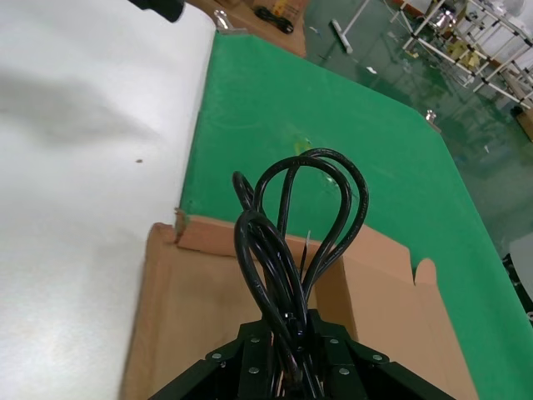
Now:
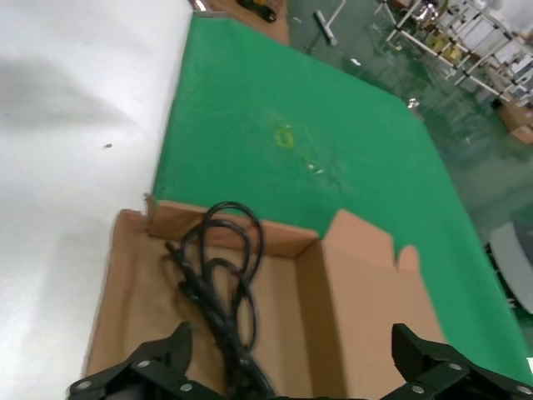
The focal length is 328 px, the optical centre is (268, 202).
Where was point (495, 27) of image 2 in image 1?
[515, 33]
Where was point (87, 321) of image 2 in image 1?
[122, 328]
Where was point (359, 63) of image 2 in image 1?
[375, 71]
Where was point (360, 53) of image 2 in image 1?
[375, 61]
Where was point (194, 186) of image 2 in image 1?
[218, 199]
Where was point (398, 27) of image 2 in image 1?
[415, 35]
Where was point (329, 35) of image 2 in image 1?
[345, 44]
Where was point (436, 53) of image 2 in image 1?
[454, 61]
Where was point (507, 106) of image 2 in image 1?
[528, 113]
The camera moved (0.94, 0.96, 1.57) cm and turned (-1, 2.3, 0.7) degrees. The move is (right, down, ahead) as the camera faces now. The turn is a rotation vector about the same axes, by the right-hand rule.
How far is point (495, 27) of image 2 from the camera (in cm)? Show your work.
Match in image 1: (515, 33)
Lens distortion: small
Corrected for the turn = (515, 33) rotated by (1, -2.3, -0.7) degrees = (495, 28)
Shift in y = 28 - 27 = 1 px, too small to triangulate
Depth ≈ 336.6 cm
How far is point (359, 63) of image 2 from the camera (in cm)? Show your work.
Match in image 1: (375, 71)
Lens distortion: small
Corrected for the turn = (375, 71) rotated by (1, -2.3, -0.7) degrees = (360, 65)
Shift in y = 65 - 63 = 2 px, too small to triangulate
Depth ≈ 309.9 cm
